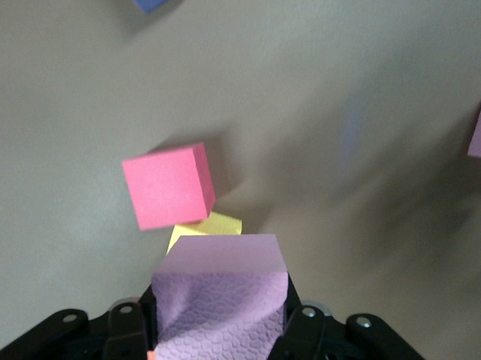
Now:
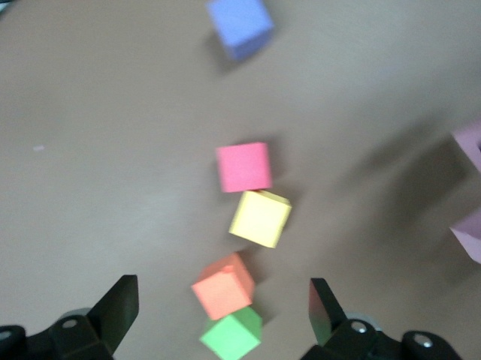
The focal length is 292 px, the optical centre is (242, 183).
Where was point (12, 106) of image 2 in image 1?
out of view
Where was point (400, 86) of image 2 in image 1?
[407, 47]
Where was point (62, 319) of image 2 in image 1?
on the gripper
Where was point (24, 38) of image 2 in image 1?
out of view
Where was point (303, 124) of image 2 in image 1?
[261, 112]
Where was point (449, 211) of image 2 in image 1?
[469, 227]
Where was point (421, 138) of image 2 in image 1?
[434, 126]
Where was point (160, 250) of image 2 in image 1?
[70, 298]
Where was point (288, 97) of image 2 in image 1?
[237, 70]
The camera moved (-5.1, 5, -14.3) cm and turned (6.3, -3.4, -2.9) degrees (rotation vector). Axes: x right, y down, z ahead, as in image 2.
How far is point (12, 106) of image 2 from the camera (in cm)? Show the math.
Match in image 1: out of view, so can't triangulate
Depth ~ 46.1 cm
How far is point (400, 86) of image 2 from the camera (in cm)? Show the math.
Match in image 1: (407, 47)
Lens distortion: small
Without the rotation = (407, 47) rotated by (-6.3, 3.4, 2.9) degrees = (429, 89)
Disparity in x = 429 - 400 = 29 px
Pixels from centre = 429 - 242 = 187 px
Depth = (focal length * move right - pixels from centre * move ahead) / disparity = (292 * (-5.1) - 187 * (-14.3)) / 29 = (-1489.2 - (-2674.1)) / 29 = 1184.9 / 29 = 40.9 cm
